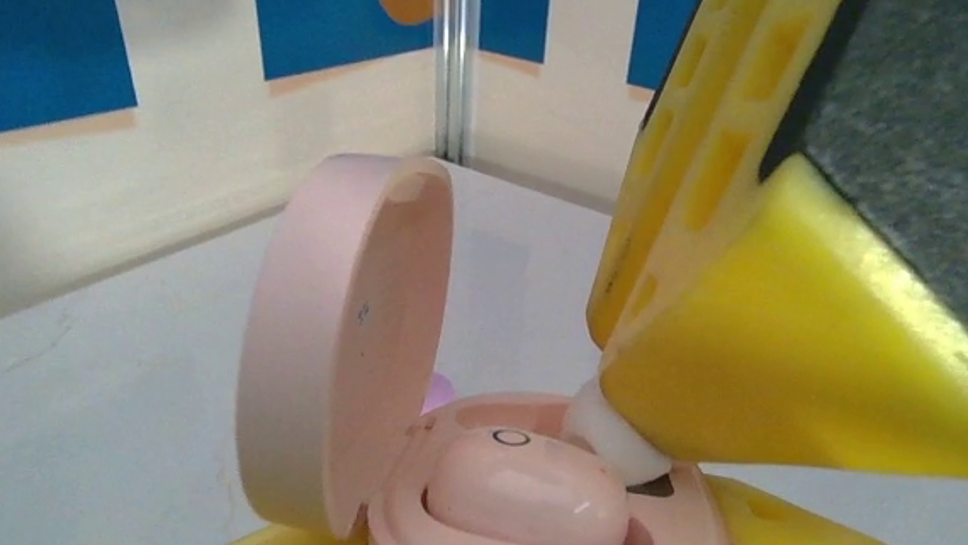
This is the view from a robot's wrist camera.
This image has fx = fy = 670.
[INFO] range to the small pale earbud near x=530, y=489 (millimetres): 64
[INFO] the lid distance from lens (millimetres): 53
[INFO] the small pale earbud near x=530, y=489 estimated length (millimetres): 20
